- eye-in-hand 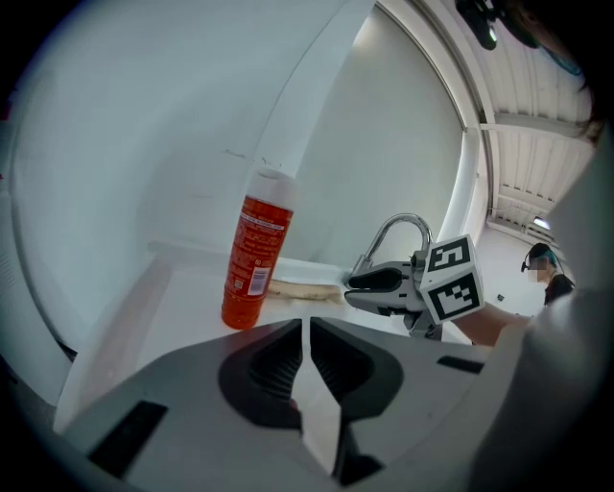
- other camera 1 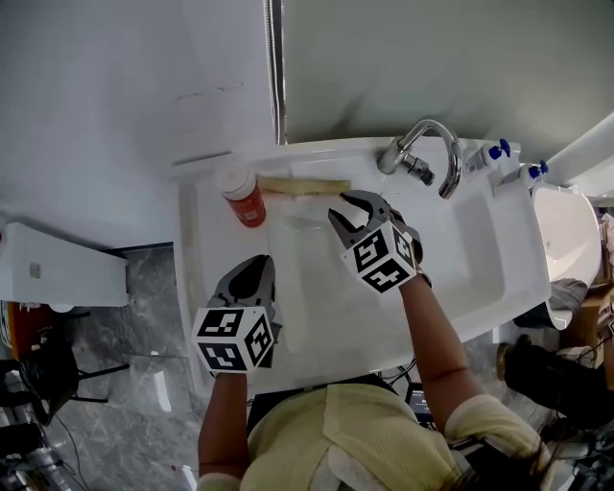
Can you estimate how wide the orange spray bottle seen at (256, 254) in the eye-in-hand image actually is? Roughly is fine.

The real width of the orange spray bottle seen at (256, 254) in the eye-in-hand image is roughly 5 cm.

